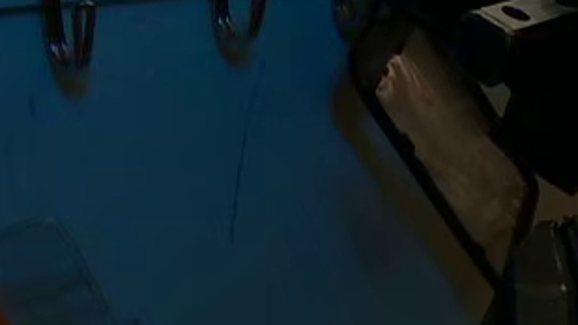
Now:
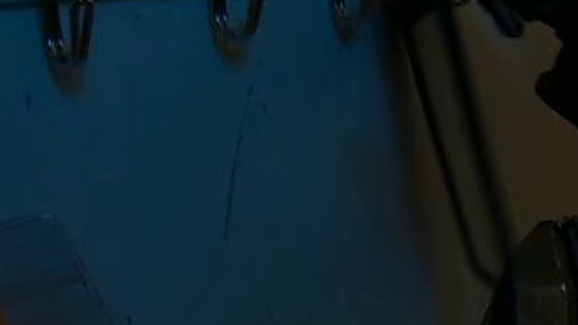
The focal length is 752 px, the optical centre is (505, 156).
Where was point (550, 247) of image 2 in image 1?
on the gripper
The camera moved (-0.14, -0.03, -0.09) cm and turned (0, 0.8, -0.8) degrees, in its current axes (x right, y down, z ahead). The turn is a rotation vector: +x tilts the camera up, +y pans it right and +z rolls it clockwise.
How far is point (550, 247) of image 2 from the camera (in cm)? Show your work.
In image 1: it moves with the camera, so can't triangulate
Depth by eye ≈ 9.9 cm
